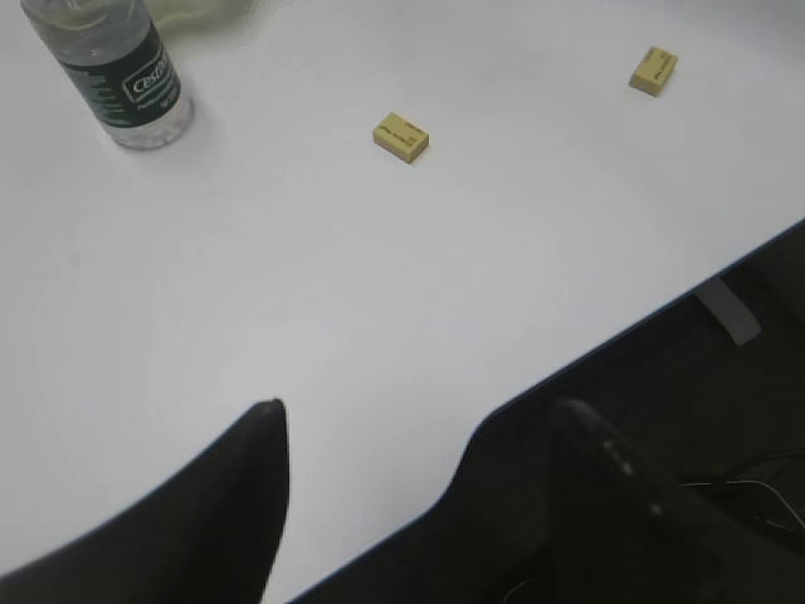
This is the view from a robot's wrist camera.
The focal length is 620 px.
Prompt: Gripper pointing at the small yellow eraser block at column 398, row 135 with under 0.4 in of offset from its axis? (yes/no)
Response: no

Prompt: In gripper-forward terms, how far away is the small yellow eraser block at column 398, row 135 from the tips?
Response: 12 in

